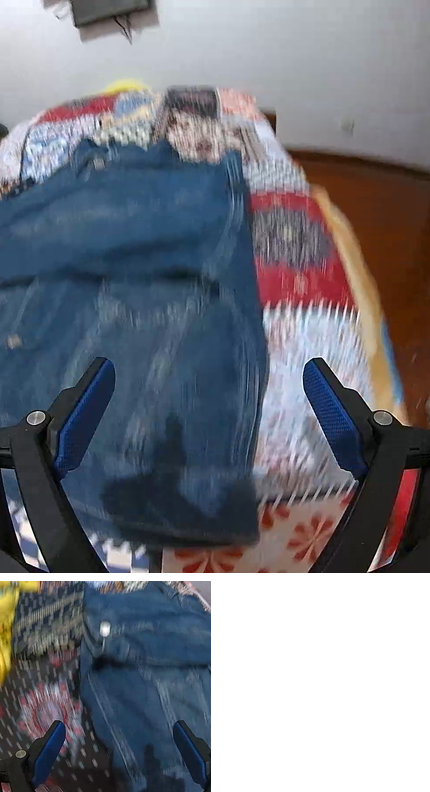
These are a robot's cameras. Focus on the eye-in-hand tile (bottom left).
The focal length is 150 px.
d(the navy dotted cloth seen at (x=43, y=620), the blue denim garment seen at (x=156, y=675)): 243 millimetres
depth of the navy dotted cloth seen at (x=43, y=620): 278 millimetres
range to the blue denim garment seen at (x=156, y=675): 216 millimetres
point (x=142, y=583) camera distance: 389 millimetres
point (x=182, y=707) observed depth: 189 millimetres
